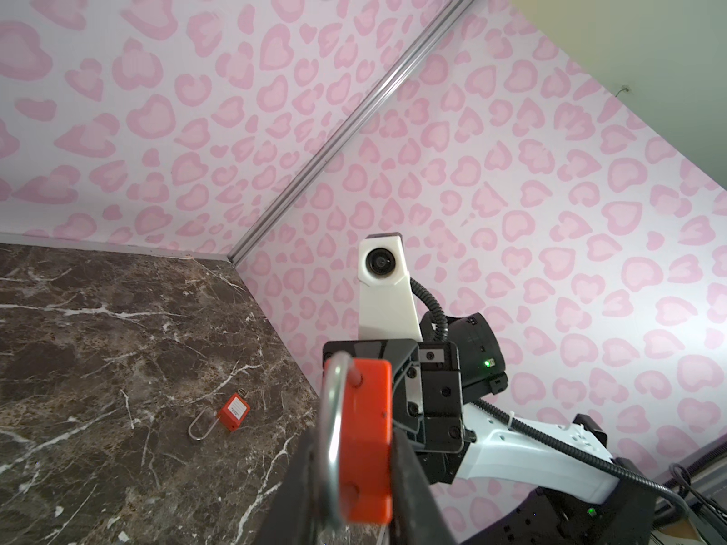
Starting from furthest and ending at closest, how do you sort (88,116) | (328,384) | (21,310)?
(88,116)
(21,310)
(328,384)

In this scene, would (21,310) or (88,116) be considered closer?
(21,310)

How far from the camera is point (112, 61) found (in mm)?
384

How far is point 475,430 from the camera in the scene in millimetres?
296

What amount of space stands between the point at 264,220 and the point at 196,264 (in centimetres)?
22.4

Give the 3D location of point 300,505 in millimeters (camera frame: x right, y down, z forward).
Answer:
(-13, 44, 61)

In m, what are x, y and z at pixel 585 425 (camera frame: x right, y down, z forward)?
(0.262, 0.169, 0.372)

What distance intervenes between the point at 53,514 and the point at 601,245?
95.6 centimetres

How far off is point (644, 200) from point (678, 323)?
0.801 ft

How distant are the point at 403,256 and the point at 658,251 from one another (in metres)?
0.731

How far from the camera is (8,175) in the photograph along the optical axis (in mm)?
389

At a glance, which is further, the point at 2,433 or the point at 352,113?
the point at 352,113

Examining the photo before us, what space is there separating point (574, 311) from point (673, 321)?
17.0 cm

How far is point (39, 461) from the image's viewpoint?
0.991ft

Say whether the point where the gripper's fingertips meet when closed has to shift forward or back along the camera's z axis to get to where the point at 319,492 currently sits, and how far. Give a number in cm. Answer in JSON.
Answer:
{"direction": "back", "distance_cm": 2.5}

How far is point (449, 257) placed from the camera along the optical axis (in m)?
0.769

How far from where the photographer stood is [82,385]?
1.231ft

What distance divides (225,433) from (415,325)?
1.397 feet

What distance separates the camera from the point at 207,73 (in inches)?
18.91

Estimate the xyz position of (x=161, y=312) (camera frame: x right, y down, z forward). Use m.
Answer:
(-0.374, 0.069, 0.548)

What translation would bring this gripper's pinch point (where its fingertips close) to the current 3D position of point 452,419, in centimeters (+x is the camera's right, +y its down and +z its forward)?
(6.4, 4.2, 11.4)

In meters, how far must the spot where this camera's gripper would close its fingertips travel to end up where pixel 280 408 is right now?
0.607

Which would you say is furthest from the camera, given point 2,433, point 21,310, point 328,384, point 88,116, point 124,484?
point 88,116

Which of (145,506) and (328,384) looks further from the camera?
(145,506)

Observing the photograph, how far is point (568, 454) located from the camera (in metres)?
0.307

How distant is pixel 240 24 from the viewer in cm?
46.2

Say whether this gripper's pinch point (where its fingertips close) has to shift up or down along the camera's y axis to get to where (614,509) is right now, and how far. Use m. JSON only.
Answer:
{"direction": "down", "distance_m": 0.167}
